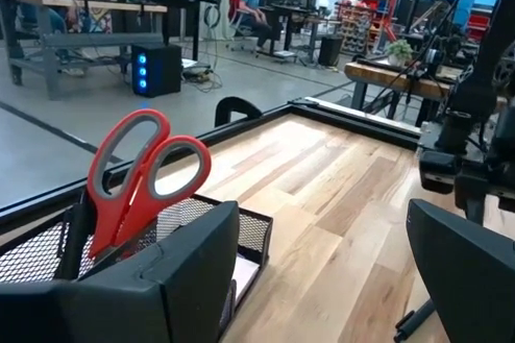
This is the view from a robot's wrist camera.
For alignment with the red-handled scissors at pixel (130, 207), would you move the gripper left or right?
left

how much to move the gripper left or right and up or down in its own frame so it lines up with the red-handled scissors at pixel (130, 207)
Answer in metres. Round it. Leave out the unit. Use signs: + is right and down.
[-0.12, 0.05]

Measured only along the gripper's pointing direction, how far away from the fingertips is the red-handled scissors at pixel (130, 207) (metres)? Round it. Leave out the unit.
0.10

